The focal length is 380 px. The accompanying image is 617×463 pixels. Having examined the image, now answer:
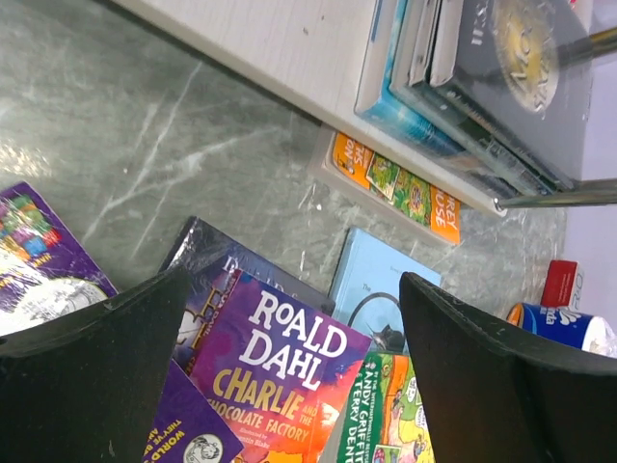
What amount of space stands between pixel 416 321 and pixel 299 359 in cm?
18.2

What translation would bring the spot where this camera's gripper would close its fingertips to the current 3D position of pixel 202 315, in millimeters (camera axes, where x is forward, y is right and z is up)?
(110, -66, -39)

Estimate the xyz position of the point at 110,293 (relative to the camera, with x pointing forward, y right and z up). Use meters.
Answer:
(0.200, -0.105, -0.032)

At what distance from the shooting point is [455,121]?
0.879 feet

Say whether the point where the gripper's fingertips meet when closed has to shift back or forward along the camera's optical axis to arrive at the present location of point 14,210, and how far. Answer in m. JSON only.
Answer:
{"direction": "forward", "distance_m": 0.025}

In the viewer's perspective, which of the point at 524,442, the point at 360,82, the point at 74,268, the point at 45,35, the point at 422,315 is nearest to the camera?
the point at 524,442

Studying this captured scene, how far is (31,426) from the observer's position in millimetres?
68

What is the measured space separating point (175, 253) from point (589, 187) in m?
0.364

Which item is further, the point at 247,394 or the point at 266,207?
the point at 266,207

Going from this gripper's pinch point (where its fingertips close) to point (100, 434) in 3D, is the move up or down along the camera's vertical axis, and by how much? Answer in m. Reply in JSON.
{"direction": "down", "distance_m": 0.030}

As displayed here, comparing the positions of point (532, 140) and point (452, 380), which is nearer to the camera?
point (452, 380)

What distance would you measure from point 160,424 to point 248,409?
0.069 metres

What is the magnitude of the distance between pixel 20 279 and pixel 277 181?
0.192 meters

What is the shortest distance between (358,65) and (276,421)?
0.892 ft

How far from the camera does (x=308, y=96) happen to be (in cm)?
25.7

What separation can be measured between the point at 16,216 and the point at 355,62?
9.26 inches

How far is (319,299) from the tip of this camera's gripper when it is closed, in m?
0.182

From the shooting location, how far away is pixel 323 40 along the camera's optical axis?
10.36 inches

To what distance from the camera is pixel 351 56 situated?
27.8 centimetres

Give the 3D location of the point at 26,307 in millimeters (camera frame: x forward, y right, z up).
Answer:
(178, -134, -35)

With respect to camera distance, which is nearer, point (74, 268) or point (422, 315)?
point (422, 315)

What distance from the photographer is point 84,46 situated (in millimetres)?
233

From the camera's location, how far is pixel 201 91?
0.912ft

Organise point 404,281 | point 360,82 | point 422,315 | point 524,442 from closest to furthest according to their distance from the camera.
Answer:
1. point 524,442
2. point 422,315
3. point 404,281
4. point 360,82

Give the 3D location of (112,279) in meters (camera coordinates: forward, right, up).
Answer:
(0.245, -0.128, -0.030)

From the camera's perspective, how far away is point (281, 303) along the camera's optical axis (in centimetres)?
28.1

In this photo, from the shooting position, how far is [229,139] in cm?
29.3
